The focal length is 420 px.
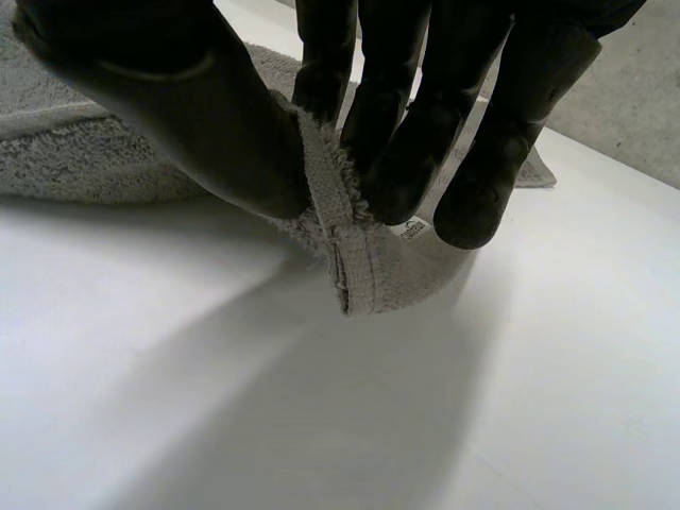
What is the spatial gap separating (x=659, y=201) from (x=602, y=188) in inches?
3.30

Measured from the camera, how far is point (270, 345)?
0.443ft

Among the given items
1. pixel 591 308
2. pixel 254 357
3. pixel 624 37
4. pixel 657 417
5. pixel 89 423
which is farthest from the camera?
pixel 624 37

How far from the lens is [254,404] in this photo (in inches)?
4.69

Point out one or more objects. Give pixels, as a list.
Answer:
- hem [345, 250]

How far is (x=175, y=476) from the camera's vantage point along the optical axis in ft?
0.329

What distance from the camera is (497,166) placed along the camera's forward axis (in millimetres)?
108

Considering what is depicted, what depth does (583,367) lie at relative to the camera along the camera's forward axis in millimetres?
174

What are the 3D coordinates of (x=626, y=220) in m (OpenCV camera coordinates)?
(0.233, -0.025, 0.334)

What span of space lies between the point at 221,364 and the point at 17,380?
0.168 feet

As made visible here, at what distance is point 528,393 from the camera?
0.154 meters

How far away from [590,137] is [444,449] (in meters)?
0.553

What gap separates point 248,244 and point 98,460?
0.292ft

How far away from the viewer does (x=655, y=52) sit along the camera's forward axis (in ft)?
1.564

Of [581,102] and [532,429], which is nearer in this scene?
[532,429]

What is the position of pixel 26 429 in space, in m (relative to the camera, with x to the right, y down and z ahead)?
(-0.075, 0.043, 0.100)

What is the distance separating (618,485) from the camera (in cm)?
13.6

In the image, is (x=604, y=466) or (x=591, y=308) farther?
(x=591, y=308)
